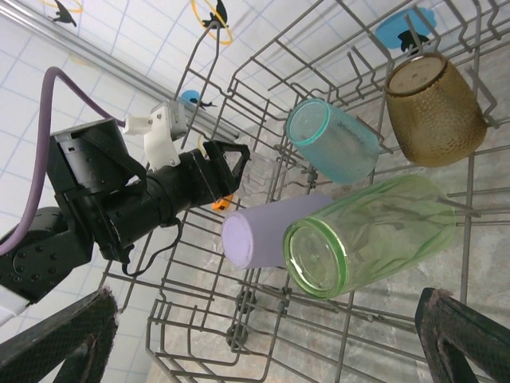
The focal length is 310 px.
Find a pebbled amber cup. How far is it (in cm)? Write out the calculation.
Position in the image: (436, 117)
Edges: (410, 59), (455, 161)
Size in pixels = √((455 - 410)² + (161 - 59)²) = 111 px
Actual size ≈ 9.6 cm
Depth = focal length × actual size / size in pixels = 310 × 9.6 / 111 = 26.8 cm
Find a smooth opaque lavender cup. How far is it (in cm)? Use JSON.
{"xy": [253, 230], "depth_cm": 30.7}
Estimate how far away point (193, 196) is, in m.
0.37
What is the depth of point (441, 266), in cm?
30.0
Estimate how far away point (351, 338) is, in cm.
34.6
